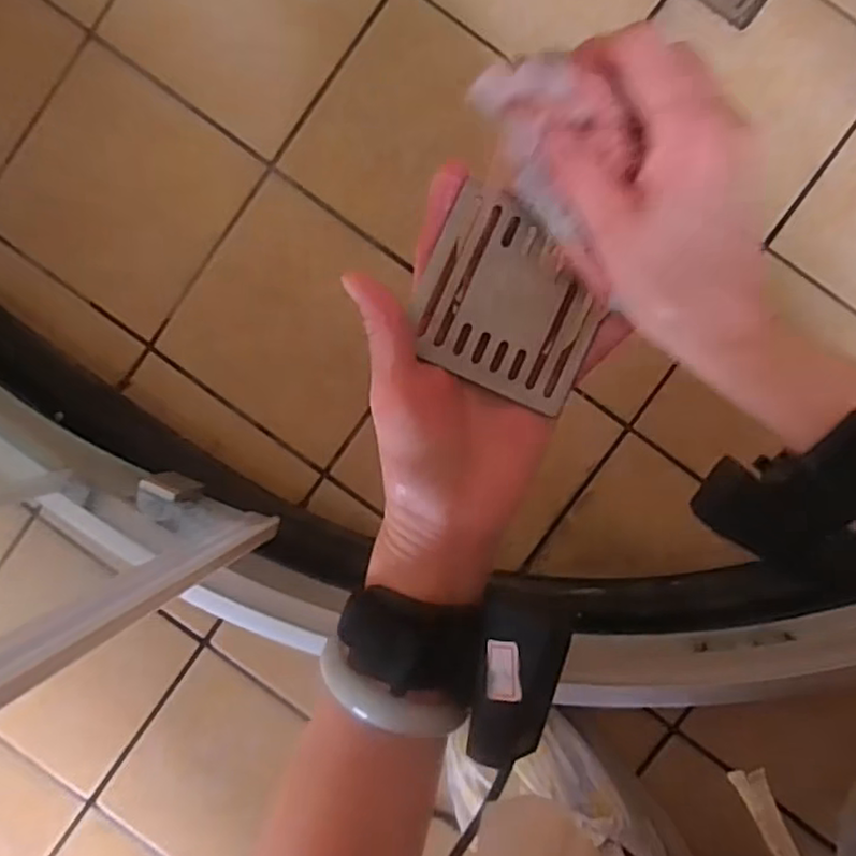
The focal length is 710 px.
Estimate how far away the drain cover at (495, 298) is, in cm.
30.9
